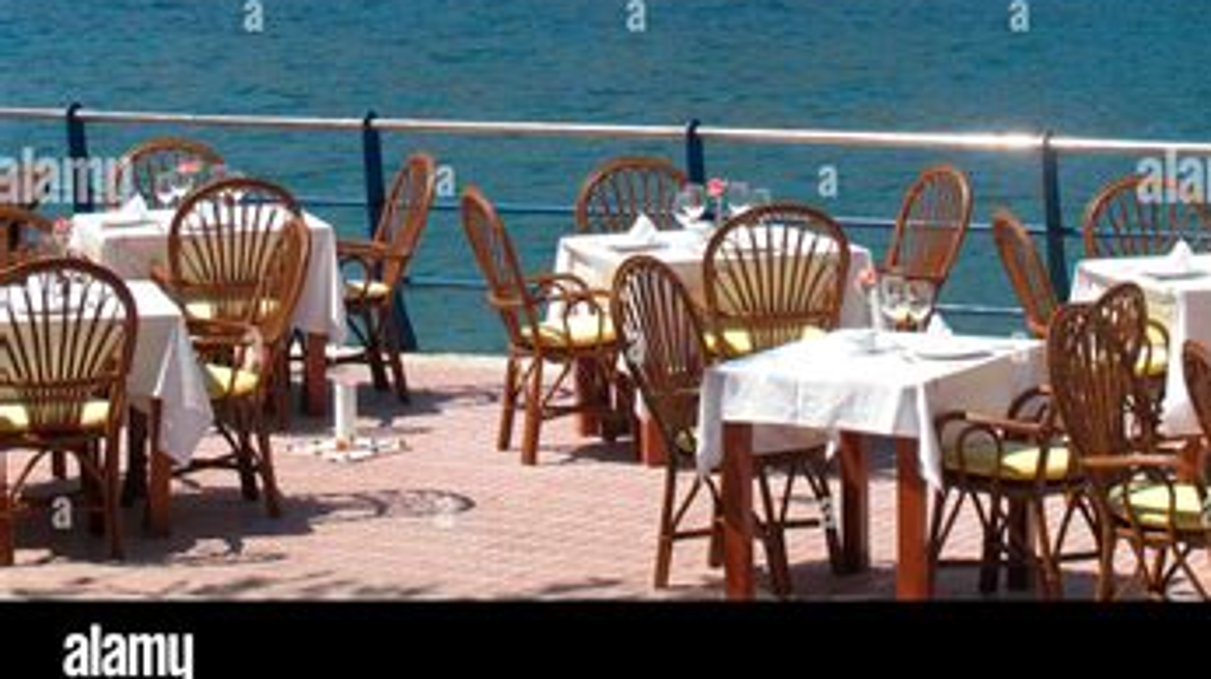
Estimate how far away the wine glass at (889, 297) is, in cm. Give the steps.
Edges: (884, 272), (889, 328)
True size ≈ 15.7 cm
Size in pixels = sqrt((889 - 884)^2 + (328 - 272)^2) = 56 px
Focal length ≈ 3120 px
Distance from the camera = focal length * true size / size in pixels = 3120 * 15.7 / 56 = 874.7 cm
